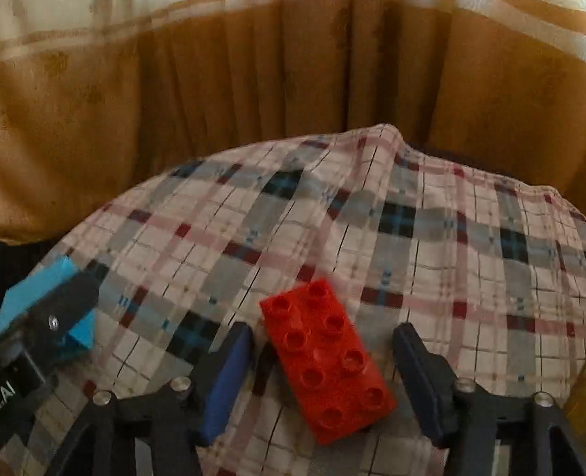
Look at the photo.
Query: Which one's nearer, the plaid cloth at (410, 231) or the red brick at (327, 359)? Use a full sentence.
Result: For the plaid cloth at (410, 231) versus the red brick at (327, 359), closer to the camera is the red brick.
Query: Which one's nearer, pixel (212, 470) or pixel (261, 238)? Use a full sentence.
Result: For pixel (212, 470) versus pixel (261, 238), closer to the camera is pixel (212, 470).
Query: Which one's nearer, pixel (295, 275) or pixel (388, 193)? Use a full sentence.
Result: For pixel (295, 275) versus pixel (388, 193), closer to the camera is pixel (295, 275).
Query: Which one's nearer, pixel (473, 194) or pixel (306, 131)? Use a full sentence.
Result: For pixel (473, 194) versus pixel (306, 131), closer to the camera is pixel (473, 194).
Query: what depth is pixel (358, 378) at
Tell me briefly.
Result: Measured from the camera, pixel (358, 378) is 9.0 cm away.
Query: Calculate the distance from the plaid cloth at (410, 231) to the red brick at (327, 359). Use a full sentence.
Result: distance from the plaid cloth at (410, 231) to the red brick at (327, 359) is roughly 9.4 cm
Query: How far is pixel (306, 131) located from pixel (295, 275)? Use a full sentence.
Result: The actual distance between pixel (306, 131) and pixel (295, 275) is close to 45.3 cm.
